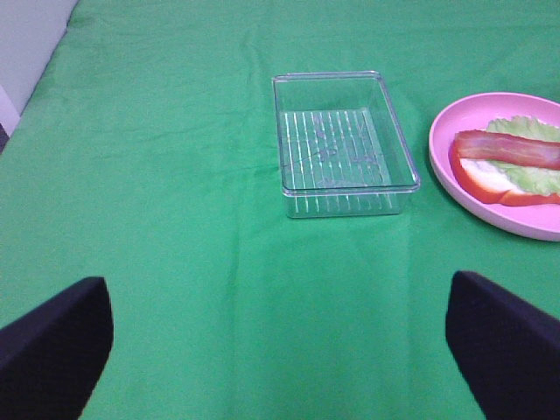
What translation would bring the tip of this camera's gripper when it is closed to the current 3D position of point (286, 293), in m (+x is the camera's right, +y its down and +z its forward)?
(0.008, 0.061, 0.268)

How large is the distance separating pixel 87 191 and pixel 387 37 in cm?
49.2

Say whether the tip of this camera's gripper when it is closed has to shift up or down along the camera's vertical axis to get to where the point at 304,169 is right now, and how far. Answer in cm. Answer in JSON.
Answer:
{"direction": "up", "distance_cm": 5.6}

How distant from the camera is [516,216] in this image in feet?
1.45

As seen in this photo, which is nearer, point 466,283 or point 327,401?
point 466,283

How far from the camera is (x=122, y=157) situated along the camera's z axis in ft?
1.64

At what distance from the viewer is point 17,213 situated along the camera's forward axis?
44.4 cm

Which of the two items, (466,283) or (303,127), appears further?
(303,127)

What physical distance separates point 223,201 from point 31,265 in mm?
188

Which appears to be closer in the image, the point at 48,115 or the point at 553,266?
the point at 553,266

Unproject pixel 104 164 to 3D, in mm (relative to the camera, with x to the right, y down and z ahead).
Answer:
(-196, -29, 490)

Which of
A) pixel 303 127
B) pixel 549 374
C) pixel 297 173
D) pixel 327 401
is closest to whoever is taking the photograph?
pixel 549 374

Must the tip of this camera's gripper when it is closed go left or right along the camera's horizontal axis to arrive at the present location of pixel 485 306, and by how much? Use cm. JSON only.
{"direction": "right", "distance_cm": 4.8}

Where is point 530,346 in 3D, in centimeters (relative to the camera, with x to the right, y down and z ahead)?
(5.0, 3.1, 8.7)

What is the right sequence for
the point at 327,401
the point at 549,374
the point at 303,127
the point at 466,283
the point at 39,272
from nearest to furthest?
the point at 549,374 < the point at 466,283 < the point at 327,401 < the point at 39,272 < the point at 303,127

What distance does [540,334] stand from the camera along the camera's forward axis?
0.09 meters

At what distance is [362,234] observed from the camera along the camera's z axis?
0.43m

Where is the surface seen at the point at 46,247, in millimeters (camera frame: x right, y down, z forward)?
(-222, 54, 418)

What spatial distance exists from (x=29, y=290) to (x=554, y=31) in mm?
806

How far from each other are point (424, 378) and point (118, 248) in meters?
0.29

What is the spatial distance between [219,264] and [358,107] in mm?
282

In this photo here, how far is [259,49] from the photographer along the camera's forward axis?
0.65 metres

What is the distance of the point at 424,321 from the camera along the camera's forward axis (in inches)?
14.70

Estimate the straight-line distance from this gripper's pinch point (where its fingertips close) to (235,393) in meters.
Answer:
0.25

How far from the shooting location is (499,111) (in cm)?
53.2

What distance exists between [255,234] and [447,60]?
1.350 ft

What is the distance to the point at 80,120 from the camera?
1.772 ft
